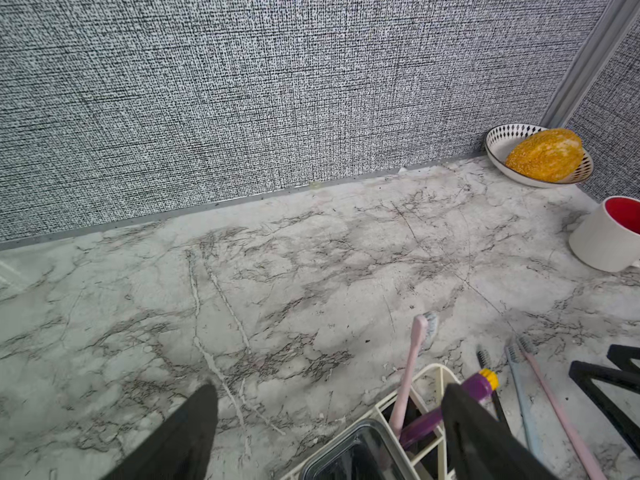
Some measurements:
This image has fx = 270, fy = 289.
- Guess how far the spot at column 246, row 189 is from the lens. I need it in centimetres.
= 55.1
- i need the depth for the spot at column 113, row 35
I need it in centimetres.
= 35.1
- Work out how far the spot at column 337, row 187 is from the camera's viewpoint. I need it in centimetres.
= 54.2
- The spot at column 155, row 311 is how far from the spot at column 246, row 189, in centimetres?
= 26.9
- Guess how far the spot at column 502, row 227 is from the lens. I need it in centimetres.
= 47.1
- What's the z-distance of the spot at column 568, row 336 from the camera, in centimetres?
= 35.4
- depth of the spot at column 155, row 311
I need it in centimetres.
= 38.3
